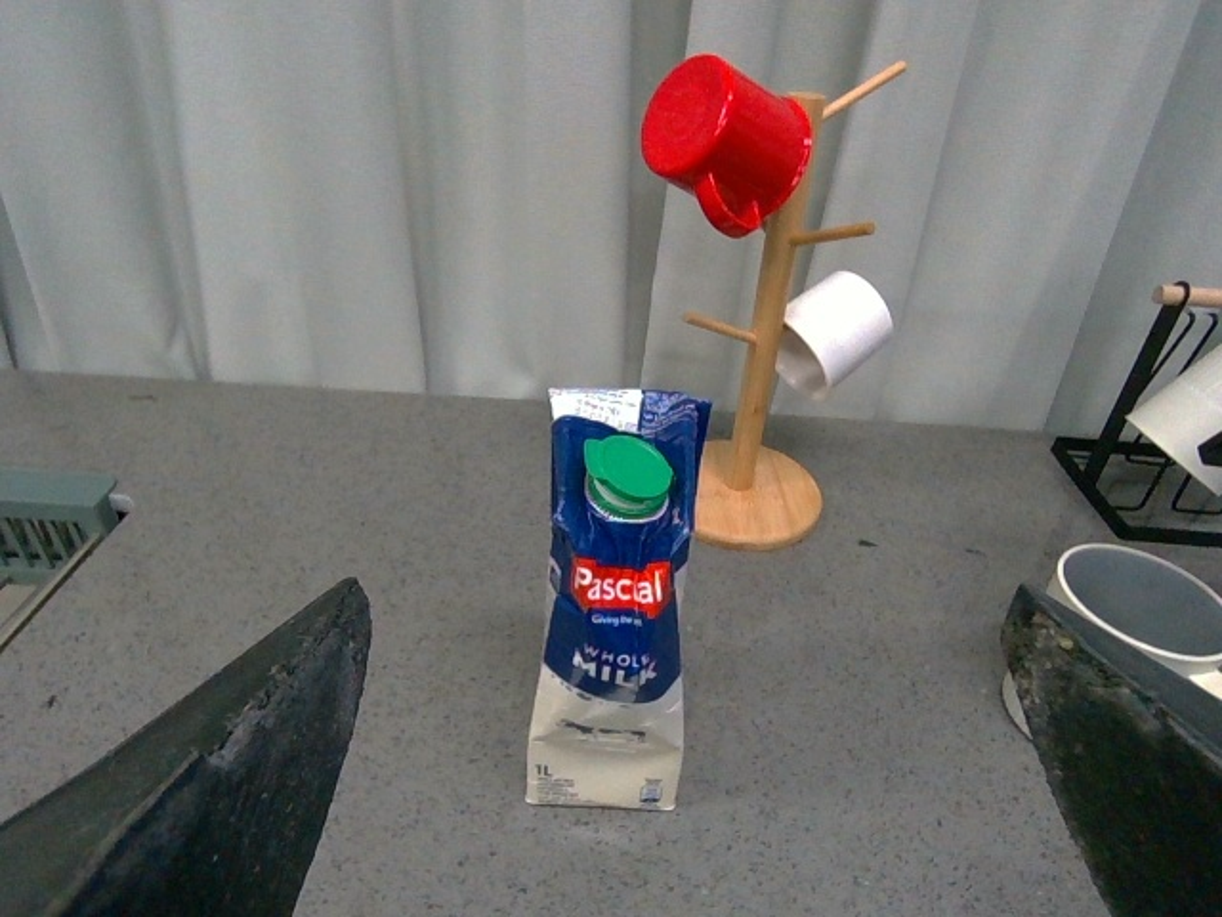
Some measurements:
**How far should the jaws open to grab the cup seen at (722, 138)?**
0.091 m

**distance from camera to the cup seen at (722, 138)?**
0.388 m

